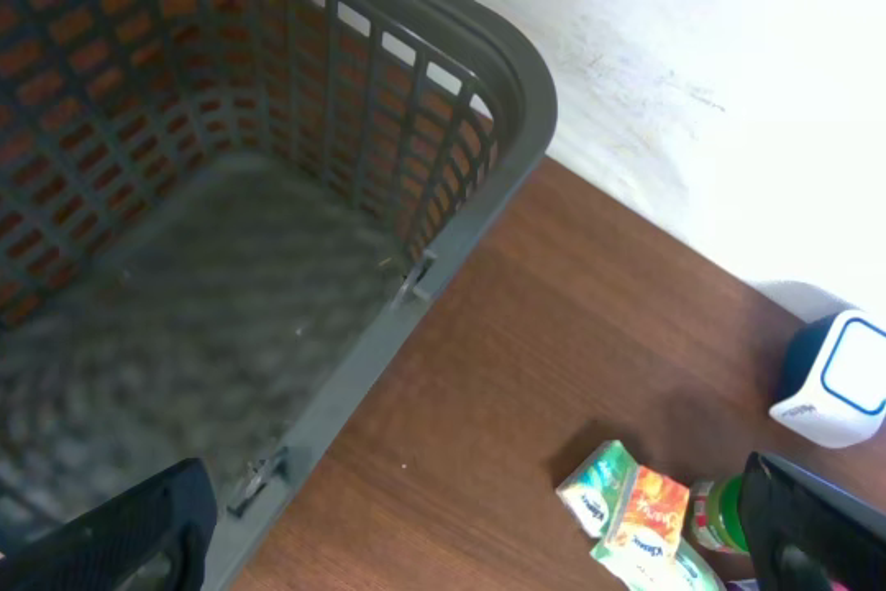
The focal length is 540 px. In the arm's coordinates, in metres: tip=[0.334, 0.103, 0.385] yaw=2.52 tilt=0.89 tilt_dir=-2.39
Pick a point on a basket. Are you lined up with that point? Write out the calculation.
Basket: at (445, 99)
Spot straight below the gripper: (368, 520)
Gap right in the image ≈ 0.016 m
Gap up in the image ≈ 0.247 m
Image right, in the arm's axes = (cos(yaw), sin(yaw)) = (cos(2.52), sin(2.52)) = (-0.813, 0.582)
Image up, in the arm's axes = (-sin(yaw), cos(yaw)) = (-0.582, -0.813)
Move = gap right · image right + gap up · image up = 0.016 · (-0.813, 0.582) + 0.247 · (-0.582, -0.813) = (-0.157, -0.191) m
Target = tip + move = (0.334, 0.103) + (-0.157, -0.191) = (0.177, -0.088) m
Length of the move = √((-0.157)² + (-0.191)²) = 0.247 m
Lined up (within 0.02 m)? 0.247 ≥ 0.02, so no
